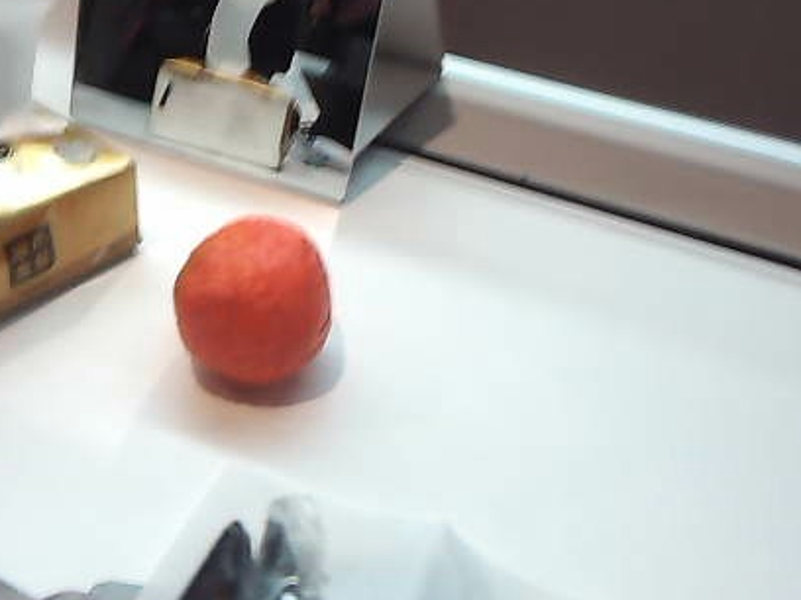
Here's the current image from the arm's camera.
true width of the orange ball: 6.6 centimetres.
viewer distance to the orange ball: 37.2 centimetres.
